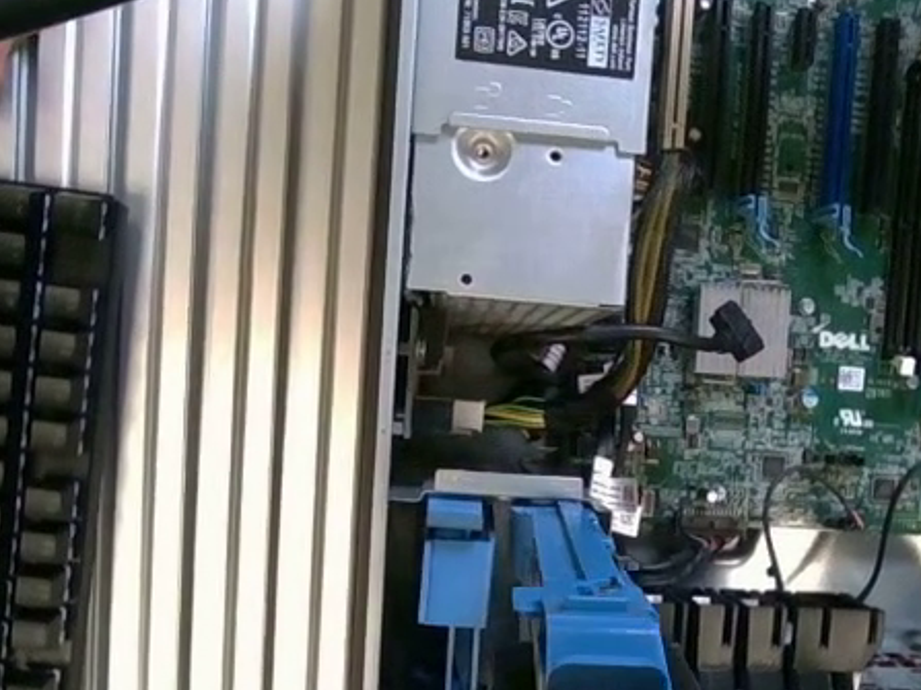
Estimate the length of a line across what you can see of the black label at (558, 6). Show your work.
Actual size ~ 4.9 cm
Endpoints: (463, 0), (637, 11)
Size in the image = sqrt((637 - 463)**2 + (11 - 0)**2) = 174 px
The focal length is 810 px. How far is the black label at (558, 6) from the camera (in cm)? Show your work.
Depth = focal length * actual size / size in the image = 810 * 4.9 / 174 = 22.8 cm
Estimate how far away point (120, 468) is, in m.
0.386
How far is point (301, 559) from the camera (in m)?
0.397
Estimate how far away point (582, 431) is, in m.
0.324
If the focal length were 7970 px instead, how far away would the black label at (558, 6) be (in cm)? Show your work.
Depth = focal length * actual size / size in the image = 7970 * 4.9 / 174 = 224.4 cm
